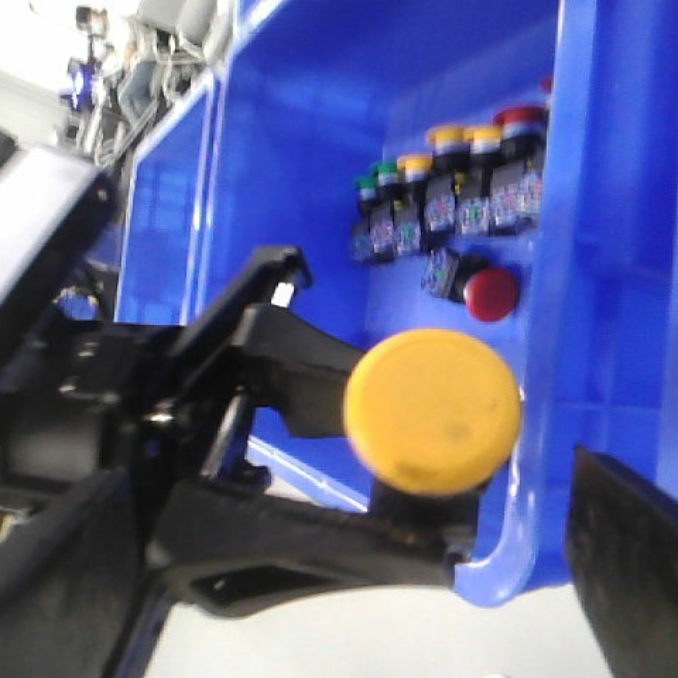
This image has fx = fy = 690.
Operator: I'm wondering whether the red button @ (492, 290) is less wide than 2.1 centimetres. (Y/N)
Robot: N
